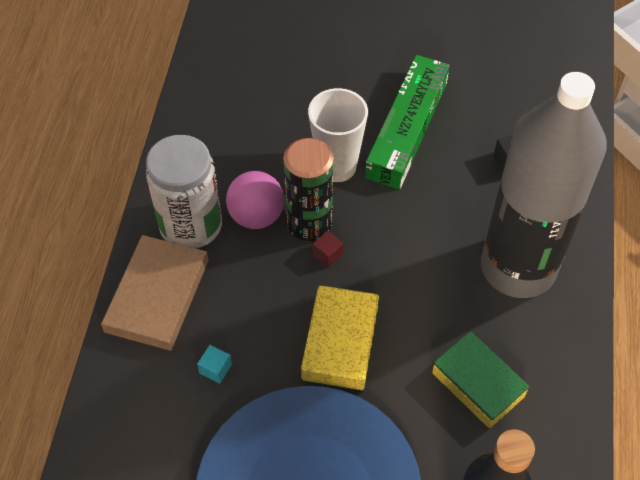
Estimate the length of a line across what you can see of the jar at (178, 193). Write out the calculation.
True size ≈ 7.2 cm
Opposite edges: (152, 200), (216, 184)
Size in pixels = sqrt((216 - 152)^2 + (200 - 184)^2) = 66 px
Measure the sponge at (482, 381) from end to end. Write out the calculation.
True size ≈ 8.8 cm
Opposite edges: (449, 349), (510, 408)
Size in pixels = sqrt((510 - 449)^2 + (408 - 349)^2) = 85 px
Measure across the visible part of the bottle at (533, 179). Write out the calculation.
True size ≈ 8.5 cm
Opposite edges: (504, 168), (586, 200)
Size in pixels = sqrt((586 - 504)^2 + (200 - 168)^2) = 88 px
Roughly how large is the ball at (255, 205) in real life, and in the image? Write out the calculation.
True size ≈ 6.5 cm
Opposite edges: (255, 171), (255, 228)
Size in pixels = 228 - 171 = 57 px
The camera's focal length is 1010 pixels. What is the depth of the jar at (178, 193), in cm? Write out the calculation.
Distance = focal length * true size / size in pixels = 1010 * 7.2 / 66 = 110.2 cm
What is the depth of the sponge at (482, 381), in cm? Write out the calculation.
Distance = focal length * true size / size in pixels = 1010 * 8.8 / 85 = 104.6 cm
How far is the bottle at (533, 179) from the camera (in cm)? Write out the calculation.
Distance = focal length * true size / size in pixels = 1010 * 8.5 / 88 = 97.6 cm
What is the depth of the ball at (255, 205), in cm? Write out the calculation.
Distance = focal length * true size / size in pixels = 1010 * 6.5 / 57 = 115.2 cm
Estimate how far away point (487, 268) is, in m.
1.13
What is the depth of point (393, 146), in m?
1.21
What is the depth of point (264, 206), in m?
1.14
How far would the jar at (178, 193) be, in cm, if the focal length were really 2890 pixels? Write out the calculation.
Distance = focal length * true size / size in pixels = 2890 * 7.2 / 66 = 315.3 cm
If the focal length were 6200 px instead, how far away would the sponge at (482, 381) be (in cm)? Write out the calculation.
Distance = focal length * true size / size in pixels = 6200 * 8.8 / 85 = 641.9 cm
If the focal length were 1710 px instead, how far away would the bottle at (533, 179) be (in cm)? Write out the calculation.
Distance = focal length * true size / size in pixels = 1710 * 8.5 / 88 = 165.2 cm
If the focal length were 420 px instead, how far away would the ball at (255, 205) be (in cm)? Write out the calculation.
Distance = focal length * true size / size in pixels = 420 * 6.5 / 57 = 47.9 cm
